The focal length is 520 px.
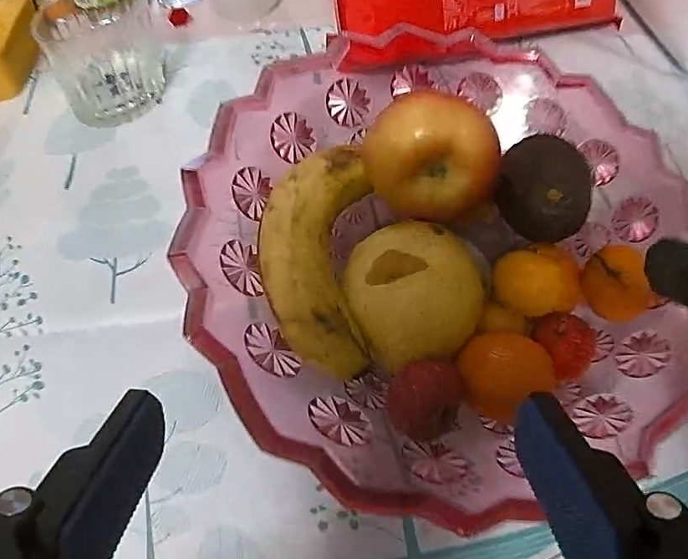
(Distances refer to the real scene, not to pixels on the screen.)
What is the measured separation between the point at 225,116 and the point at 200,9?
0.228m

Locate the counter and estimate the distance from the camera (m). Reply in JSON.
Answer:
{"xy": [2, 231], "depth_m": 0.292}

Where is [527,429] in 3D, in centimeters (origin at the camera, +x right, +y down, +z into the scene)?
(4.2, 3.5, 11.0)

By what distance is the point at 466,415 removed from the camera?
0.231 meters

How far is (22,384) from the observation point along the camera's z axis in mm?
248

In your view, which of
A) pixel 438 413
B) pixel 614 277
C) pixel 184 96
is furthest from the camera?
pixel 184 96

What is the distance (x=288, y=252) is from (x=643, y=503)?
0.177 m

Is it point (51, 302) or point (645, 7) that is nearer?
point (51, 302)

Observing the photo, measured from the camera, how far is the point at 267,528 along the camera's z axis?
0.743ft

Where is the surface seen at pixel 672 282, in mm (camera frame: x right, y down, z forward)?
(99, 2, 132)

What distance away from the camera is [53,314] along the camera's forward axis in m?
0.269

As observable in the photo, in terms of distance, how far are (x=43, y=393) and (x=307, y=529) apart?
16.1cm

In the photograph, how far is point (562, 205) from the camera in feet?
0.731

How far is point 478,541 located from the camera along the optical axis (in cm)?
22.7

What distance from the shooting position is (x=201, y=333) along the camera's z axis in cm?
19.6

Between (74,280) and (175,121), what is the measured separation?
134 millimetres

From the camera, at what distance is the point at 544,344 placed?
232 mm

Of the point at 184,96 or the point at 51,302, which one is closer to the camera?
the point at 51,302
